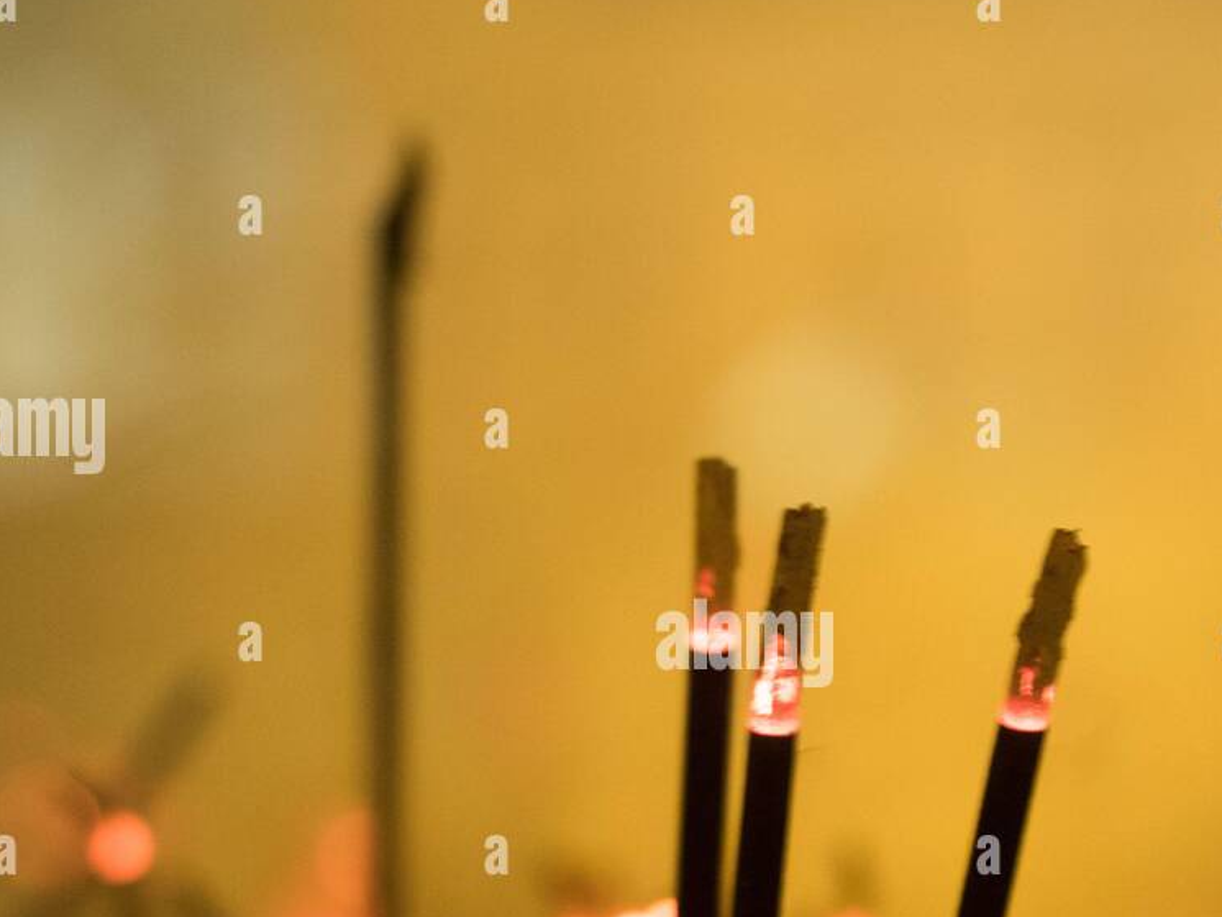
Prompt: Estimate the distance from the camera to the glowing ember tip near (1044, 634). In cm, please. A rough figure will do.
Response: Roughly 18 cm.

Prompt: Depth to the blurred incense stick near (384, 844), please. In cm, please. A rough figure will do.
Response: The camera is 23 cm from the blurred incense stick near (384, 844).

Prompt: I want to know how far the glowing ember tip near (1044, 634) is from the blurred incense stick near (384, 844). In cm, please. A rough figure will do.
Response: Looks like 7 cm.

